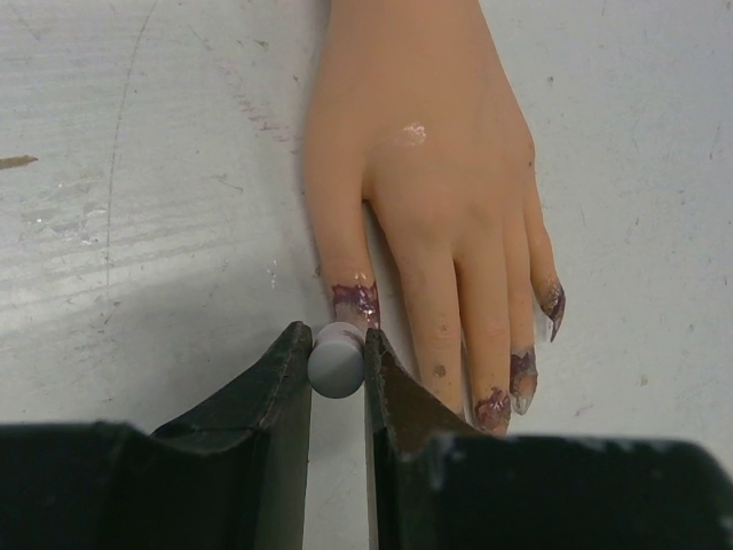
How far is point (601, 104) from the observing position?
0.791 feet

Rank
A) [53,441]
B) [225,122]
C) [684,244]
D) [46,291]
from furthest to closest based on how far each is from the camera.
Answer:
[684,244], [225,122], [46,291], [53,441]

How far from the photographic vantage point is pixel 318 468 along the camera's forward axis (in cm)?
9.9

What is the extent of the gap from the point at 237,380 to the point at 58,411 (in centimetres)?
8.4

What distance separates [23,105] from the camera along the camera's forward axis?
0.147m

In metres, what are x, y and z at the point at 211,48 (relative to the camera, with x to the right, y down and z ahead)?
(-0.054, -0.078, 0.170)

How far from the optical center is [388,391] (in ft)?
0.304

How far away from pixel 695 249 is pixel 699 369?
63 millimetres

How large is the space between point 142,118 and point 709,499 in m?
0.173

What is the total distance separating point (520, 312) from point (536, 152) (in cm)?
7.8

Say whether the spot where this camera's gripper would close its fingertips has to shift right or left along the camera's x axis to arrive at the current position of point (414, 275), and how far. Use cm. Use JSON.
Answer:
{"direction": "right", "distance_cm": 2.4}

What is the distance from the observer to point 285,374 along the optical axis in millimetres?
102

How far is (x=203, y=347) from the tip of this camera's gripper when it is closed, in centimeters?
4.8

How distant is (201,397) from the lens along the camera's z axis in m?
0.162

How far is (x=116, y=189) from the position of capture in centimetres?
15.6

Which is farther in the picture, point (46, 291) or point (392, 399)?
point (46, 291)

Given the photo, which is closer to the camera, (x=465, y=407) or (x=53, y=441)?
(x=53, y=441)

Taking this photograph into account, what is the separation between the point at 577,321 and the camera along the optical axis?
0.745 ft

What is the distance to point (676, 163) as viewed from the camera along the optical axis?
26.0 cm

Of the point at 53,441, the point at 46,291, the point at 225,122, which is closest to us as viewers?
the point at 53,441

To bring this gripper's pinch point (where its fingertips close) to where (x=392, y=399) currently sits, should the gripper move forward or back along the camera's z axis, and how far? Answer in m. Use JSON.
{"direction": "back", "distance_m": 0.060}

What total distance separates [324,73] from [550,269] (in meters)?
0.114

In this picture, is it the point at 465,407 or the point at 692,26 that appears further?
the point at 692,26

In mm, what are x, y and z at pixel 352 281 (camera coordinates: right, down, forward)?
(-5, 2, 169)

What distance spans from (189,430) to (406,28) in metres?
0.134

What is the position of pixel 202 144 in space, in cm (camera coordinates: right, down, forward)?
(-5.6, -4.4, 16.7)

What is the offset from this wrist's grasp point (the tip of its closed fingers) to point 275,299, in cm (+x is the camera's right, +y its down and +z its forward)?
(-2.4, -1.0, 2.4)
